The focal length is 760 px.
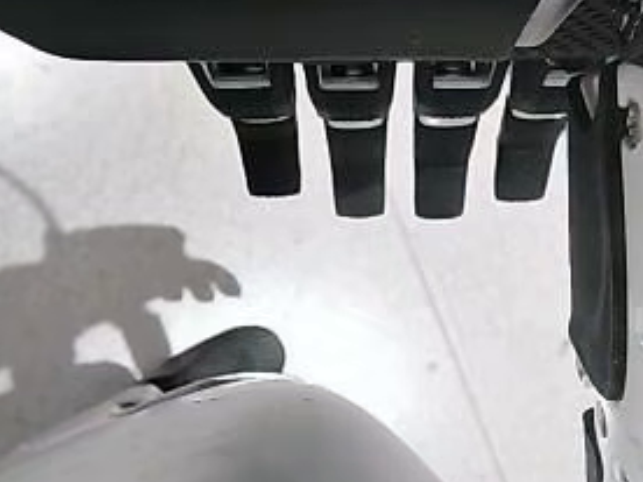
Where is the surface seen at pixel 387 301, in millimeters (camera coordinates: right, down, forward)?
(57, 52, 638)

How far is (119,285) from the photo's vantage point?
0.60 metres

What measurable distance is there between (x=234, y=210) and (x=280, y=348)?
118 mm

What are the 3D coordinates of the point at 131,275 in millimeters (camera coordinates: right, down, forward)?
(-144, 27, 603)

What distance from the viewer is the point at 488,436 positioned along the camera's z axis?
65.1cm

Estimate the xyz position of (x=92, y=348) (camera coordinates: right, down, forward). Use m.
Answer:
(-0.172, 0.082, 0.596)

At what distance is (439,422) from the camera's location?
644 millimetres

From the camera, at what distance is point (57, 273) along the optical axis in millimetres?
593

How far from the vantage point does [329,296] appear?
0.63m

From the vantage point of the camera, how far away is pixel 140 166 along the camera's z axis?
61.1 cm

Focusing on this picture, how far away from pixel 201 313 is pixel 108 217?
10.2 centimetres

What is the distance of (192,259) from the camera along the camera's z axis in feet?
2.01

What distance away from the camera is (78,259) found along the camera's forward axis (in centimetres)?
59.7

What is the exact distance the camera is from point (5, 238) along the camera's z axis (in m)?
0.59

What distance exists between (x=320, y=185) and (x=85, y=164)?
181mm
